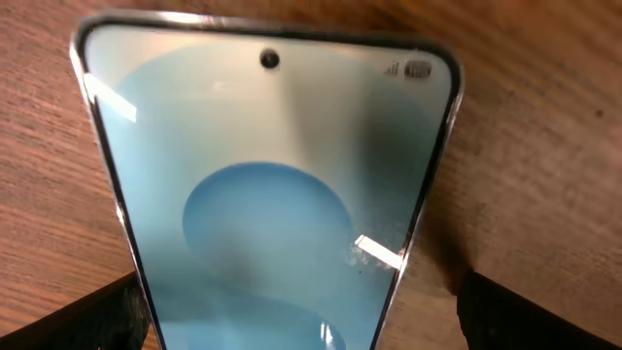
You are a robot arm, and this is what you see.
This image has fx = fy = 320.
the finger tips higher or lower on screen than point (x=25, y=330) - higher
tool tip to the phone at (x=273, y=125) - 5 centimetres
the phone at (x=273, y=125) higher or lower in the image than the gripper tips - higher
